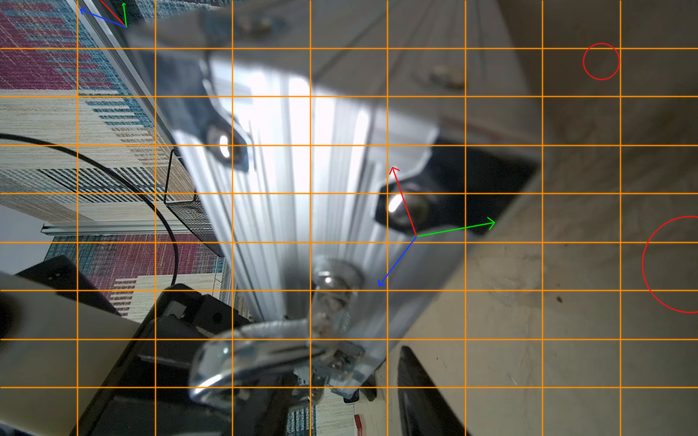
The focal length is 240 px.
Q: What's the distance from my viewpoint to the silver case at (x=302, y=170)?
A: 4.9 centimetres
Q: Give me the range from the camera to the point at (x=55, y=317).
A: 10.7 centimetres
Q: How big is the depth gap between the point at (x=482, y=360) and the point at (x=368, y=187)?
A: 12.5 centimetres
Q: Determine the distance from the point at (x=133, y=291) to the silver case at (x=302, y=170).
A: 99.2 centimetres
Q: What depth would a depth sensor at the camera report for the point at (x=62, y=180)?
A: 59.0 centimetres
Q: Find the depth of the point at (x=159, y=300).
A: 15.5 centimetres
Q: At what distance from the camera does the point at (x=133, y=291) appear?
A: 76.1 centimetres
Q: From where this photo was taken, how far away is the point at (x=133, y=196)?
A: 68.8 centimetres
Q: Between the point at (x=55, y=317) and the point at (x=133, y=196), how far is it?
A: 75.2 centimetres
